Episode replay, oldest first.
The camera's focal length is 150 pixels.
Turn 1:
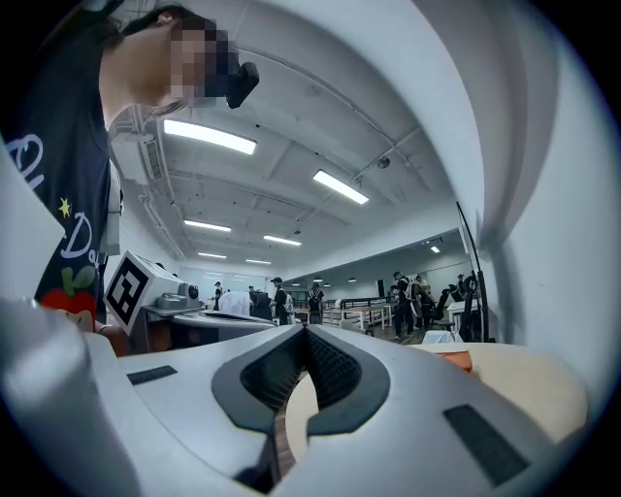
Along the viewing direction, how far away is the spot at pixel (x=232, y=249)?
around 5.52 m

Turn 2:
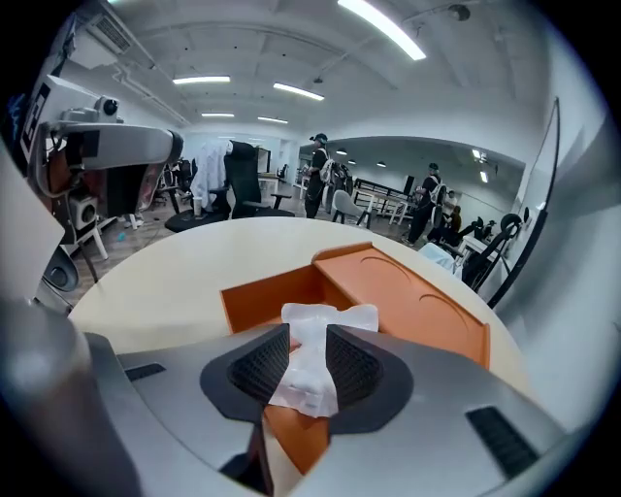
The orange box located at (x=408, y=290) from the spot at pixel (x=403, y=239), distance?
around 3.37 m

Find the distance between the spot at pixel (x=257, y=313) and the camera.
around 0.18 m

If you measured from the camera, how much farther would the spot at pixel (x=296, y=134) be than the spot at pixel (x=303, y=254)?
around 4.20 m

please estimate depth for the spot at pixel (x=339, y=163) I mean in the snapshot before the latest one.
around 2.17 m

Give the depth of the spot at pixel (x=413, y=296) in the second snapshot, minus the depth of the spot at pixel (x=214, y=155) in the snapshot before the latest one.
-1.95 m

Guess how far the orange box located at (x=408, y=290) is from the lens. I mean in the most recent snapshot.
around 0.17 m

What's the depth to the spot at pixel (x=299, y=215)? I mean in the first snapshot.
around 4.37 m

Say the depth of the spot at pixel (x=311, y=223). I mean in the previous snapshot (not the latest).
around 4.77 m

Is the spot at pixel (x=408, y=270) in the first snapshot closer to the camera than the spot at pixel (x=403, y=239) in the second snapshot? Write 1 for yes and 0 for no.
0

